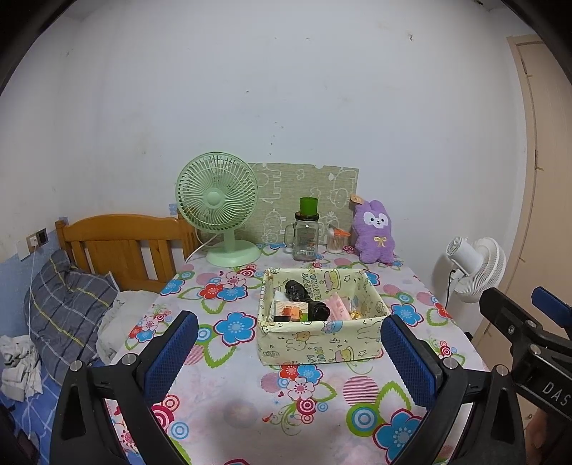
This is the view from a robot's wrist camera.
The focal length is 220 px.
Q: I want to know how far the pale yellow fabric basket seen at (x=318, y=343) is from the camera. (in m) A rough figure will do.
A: 0.30 m
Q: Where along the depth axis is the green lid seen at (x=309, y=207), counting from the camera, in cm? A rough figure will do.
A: 62 cm
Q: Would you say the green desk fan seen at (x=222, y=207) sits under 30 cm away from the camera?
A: no
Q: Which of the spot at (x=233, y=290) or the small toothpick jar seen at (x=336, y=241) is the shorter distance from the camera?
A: the spot at (x=233, y=290)
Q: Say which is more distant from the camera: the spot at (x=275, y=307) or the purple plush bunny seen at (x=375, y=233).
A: the purple plush bunny seen at (x=375, y=233)
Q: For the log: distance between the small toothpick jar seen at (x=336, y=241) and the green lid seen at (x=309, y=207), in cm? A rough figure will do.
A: 17 cm
